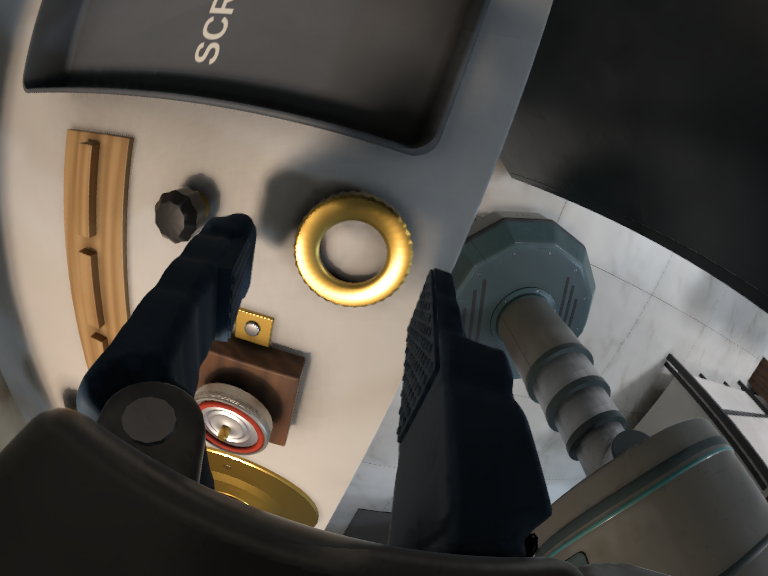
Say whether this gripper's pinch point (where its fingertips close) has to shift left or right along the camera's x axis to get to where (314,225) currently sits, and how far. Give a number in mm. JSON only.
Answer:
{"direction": "left", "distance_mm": 48}

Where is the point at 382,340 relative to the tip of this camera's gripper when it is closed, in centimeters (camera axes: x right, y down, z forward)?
(-1.5, 2.7, 5.3)

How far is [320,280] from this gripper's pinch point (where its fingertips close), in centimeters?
5.3

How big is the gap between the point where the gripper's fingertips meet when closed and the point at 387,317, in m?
0.049

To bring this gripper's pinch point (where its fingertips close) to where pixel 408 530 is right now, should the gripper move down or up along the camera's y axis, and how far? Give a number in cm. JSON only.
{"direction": "down", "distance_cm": 4.3}

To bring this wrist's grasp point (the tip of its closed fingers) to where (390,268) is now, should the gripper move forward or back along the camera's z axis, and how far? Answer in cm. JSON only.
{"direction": "forward", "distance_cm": 2.1}

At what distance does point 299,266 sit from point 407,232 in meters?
0.056

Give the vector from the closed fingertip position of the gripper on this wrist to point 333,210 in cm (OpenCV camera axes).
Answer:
(-3.8, -4.1, 0.8)

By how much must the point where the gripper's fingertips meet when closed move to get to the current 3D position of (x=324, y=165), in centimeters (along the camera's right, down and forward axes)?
(-4.3, -6.4, 0.9)

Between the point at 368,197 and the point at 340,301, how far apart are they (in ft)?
0.184

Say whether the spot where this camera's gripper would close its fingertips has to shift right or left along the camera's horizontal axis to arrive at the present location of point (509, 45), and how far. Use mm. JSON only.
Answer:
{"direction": "right", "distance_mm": 47}

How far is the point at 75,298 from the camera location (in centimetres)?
17.8

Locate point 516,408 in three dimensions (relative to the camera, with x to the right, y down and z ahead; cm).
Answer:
(2.9, 2.7, 6.6)

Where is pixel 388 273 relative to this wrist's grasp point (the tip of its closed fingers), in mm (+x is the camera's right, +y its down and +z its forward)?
(-12, -12, 22)

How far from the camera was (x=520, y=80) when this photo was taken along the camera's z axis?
13.3cm

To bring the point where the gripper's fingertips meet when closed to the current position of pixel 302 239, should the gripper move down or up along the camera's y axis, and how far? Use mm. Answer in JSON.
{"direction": "up", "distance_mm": 28}

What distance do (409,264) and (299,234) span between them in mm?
56

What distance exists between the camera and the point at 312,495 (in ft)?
0.918

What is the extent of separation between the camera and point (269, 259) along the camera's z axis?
17.4cm

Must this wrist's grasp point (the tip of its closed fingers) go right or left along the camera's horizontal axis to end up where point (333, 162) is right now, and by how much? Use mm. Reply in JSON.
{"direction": "left", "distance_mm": 39}
